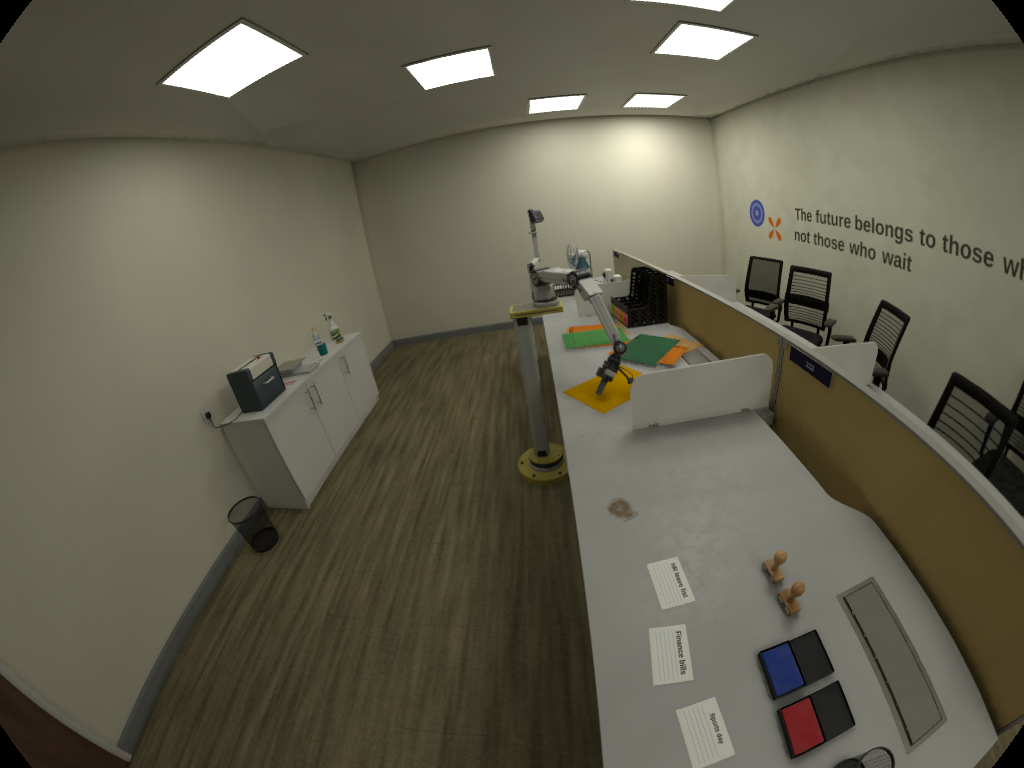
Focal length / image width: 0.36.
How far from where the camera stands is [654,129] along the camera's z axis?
3.724 meters

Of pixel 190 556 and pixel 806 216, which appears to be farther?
pixel 806 216

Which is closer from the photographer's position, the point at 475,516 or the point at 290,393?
the point at 475,516

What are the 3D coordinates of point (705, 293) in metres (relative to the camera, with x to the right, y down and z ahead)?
(0.965, -0.451, 1.639)

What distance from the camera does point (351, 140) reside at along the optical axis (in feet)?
10.032

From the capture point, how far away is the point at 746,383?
1125mm

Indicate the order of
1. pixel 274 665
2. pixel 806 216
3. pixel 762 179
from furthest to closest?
pixel 762 179
pixel 806 216
pixel 274 665

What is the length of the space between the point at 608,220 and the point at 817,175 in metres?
2.655

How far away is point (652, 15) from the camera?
49.87 inches

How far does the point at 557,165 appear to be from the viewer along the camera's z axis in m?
4.030

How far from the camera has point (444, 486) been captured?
2251 mm

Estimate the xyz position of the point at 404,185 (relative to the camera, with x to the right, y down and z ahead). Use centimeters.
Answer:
(-138.4, -255.5, 416.7)

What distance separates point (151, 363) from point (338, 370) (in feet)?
5.129

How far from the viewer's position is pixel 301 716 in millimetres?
907

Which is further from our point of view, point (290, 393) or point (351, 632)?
point (290, 393)

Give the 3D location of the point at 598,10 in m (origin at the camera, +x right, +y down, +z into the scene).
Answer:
(0.480, -2.073, 1.265)

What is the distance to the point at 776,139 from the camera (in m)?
2.500

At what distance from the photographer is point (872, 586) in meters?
0.454

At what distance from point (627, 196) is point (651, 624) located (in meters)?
4.730

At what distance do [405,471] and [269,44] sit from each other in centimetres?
271.5

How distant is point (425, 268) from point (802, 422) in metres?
4.564

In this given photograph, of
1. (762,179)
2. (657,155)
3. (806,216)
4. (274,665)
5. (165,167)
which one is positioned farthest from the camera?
(657,155)

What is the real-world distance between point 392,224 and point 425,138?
1.217 m
